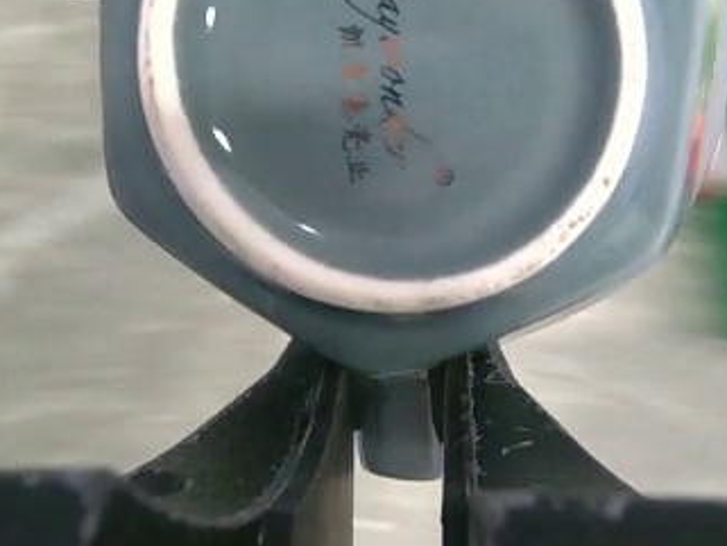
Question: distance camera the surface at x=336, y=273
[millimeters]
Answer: about 91 mm

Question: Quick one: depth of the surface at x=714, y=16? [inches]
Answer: about 3.5 in

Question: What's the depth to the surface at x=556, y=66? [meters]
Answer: about 0.086 m

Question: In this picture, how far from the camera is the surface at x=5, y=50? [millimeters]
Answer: about 370 mm

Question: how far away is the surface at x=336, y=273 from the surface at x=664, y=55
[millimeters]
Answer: about 40 mm

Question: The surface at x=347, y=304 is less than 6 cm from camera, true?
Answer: no

